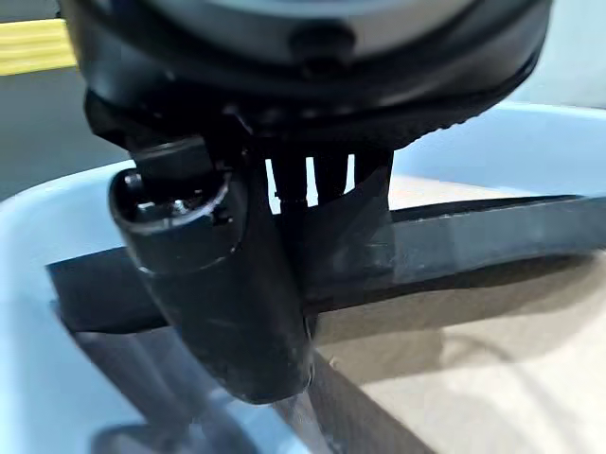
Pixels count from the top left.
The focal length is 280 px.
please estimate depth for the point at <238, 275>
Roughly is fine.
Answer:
Around 6 cm.
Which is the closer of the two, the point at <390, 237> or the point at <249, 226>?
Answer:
The point at <249, 226> sits closer.
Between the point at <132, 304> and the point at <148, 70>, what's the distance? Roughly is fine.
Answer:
My estimate is 10 cm.
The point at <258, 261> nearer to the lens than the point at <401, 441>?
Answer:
yep
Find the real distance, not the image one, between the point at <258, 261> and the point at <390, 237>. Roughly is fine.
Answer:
Approximately 5 cm.
